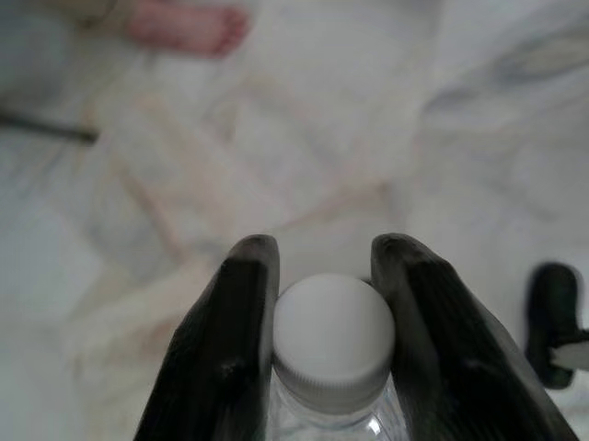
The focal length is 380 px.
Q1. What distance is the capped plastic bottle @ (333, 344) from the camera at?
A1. Looks like 7.6 centimeters.

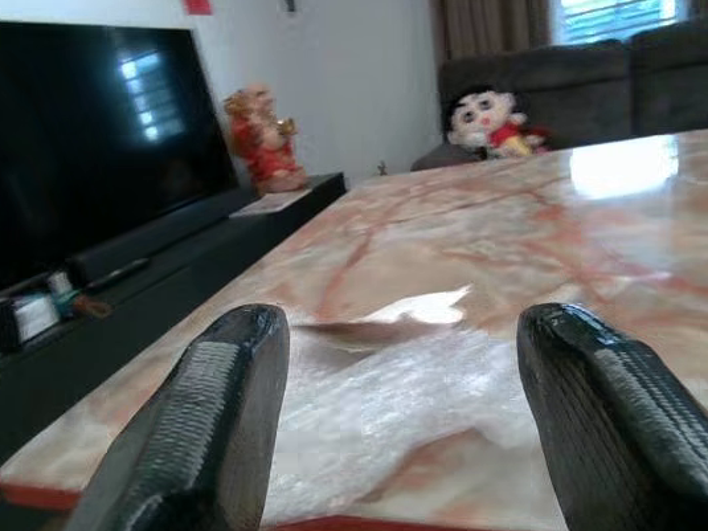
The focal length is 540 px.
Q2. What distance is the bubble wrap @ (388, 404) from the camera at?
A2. Looks like 28.2 centimeters.

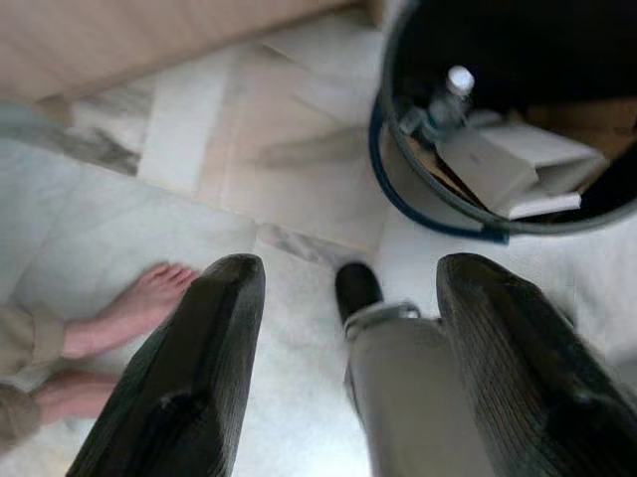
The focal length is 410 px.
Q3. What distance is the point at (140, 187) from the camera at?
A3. Looks like 66.1 centimeters.

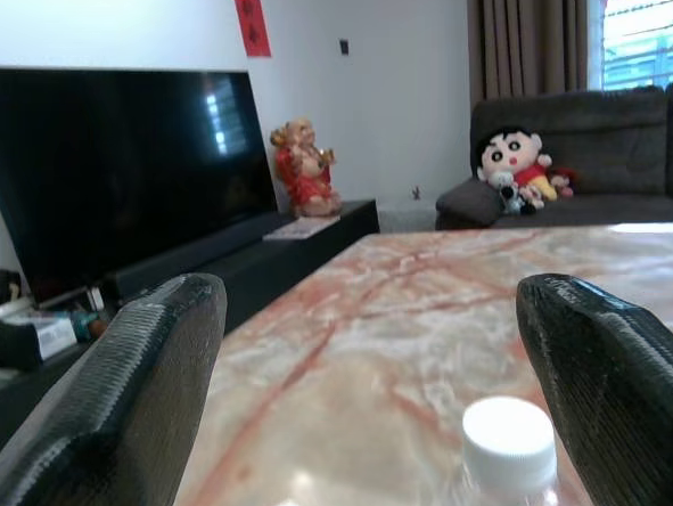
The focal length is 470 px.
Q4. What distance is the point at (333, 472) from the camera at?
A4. Looks like 33.0 centimeters.

